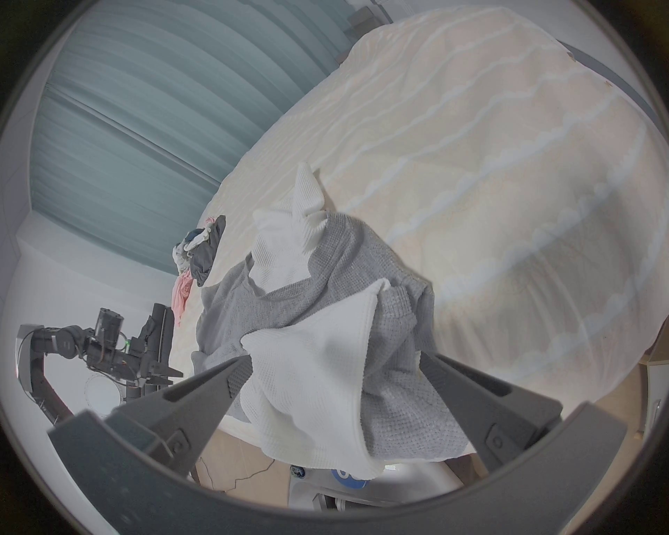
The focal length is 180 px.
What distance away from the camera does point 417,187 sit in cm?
17.1

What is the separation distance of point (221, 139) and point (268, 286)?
5.022 ft

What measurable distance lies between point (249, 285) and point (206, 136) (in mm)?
1538

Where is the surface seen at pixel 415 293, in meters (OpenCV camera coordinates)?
(0.064, 0.020, 0.133)

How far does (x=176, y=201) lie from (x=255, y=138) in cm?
98.6

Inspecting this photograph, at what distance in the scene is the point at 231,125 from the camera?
1031mm

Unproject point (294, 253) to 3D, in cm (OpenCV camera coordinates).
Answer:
(-6.0, -2.3, 27.2)

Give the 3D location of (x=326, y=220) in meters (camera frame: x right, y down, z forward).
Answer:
(-0.008, -0.053, 0.198)

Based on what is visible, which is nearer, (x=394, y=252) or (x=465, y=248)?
(x=465, y=248)

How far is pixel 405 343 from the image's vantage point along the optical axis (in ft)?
0.438

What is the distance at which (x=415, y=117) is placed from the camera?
194 millimetres

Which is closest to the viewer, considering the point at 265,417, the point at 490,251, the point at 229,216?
the point at 490,251

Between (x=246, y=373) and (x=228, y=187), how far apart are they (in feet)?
3.816

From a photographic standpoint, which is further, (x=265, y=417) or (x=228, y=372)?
(x=265, y=417)

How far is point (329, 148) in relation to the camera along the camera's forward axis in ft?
1.013

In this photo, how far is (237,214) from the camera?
56.3cm

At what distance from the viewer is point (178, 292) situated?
0.692 meters

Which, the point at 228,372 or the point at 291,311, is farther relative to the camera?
the point at 291,311

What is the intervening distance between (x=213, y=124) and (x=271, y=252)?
149.8cm

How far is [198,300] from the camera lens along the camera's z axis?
55.8cm

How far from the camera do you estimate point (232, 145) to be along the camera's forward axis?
45.56 inches

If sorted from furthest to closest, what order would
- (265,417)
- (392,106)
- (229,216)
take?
(229,216) > (392,106) > (265,417)

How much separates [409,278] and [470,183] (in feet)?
0.359
